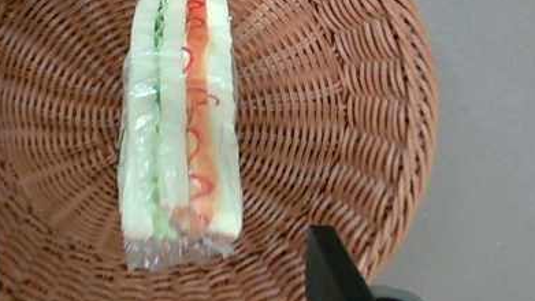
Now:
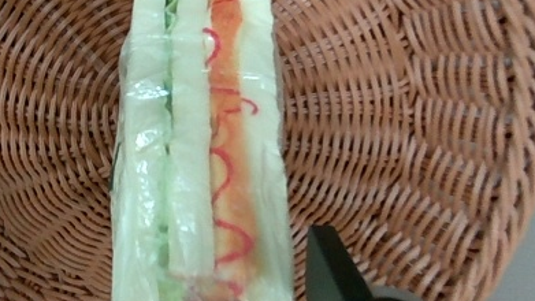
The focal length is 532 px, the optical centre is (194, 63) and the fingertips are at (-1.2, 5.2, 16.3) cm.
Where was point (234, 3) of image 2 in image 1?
[204, 28]
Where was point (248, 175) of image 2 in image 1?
[211, 143]
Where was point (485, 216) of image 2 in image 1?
[395, 181]
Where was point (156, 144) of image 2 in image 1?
[149, 124]
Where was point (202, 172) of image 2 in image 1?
[180, 142]
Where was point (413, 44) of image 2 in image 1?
[343, 55]
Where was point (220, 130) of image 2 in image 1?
[194, 116]
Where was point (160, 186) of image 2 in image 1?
[152, 153]
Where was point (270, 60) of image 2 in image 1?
[228, 68]
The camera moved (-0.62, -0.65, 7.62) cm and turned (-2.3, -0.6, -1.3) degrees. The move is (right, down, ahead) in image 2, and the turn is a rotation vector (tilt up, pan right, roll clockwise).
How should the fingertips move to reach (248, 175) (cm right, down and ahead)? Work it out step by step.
Match in image 1: (211, 143)
Lens distortion: small
With the camera's turn undone = (211, 143) rotated by (2.3, 0.6, 1.3) degrees = (215, 122)
Parallax in y = 122 - 175 = -53 px
Pixels from centre = 122 - 63 = 59 px
Depth = (focal length · move down - pixels from centre · move ahead) / parallax = (532 · (-0.65) - 59 · 7.62) / (-53) = (-345.8 - 449.58) / (-53) = -795.38 / (-53) = 15.0 cm
Right of the camera = (x - centre x) · depth / focal length = (248 - 194) · 15.0 / 532 = 1.5 cm
Down from the camera = (y - centre y) · depth / focal length = (175 - 63) · 15.0 / 532 = 3.2 cm
Offset = (right, down, depth) - fingertips = (1.5, 3.2, 15.0) - (-1.2, 5.2, 16.3) = (2.7, -2.0, -1.3) cm
If I closed now, would that point be between the fingertips? no
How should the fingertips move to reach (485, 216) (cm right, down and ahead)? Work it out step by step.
Match in image 1: (395, 181)
Lens distortion: small
With the camera's turn undone = (395, 181) rotated by (2.3, 0.6, 1.3) degrees = (397, 164)
Parallax in x = 397 - 485 = -88 px
Pixels from centre = 397 - 194 = 203 px
Depth = (focal length · move right - pixels from centre · move ahead) / parallax = (532 · (-0.62) - 203 · 7.62) / (-88) = (-329.84 - 1546.86) / (-88) = -1876.7 / (-88) = 21.3 cm
Right of the camera = (x - centre x) · depth / focal length = (485 - 194) · 21.3 / 532 = 11.7 cm
Down from the camera = (y - centre y) · depth / focal length = (216 - 63) · 21.3 / 532 = 6.1 cm
Offset = (right, down, depth) - fingertips = (11.7, 6.1, 21.3) - (-1.2, 5.2, 16.3) = (12.9, 0.9, 5.0) cm
If I closed now, would that point be between the fingertips? no
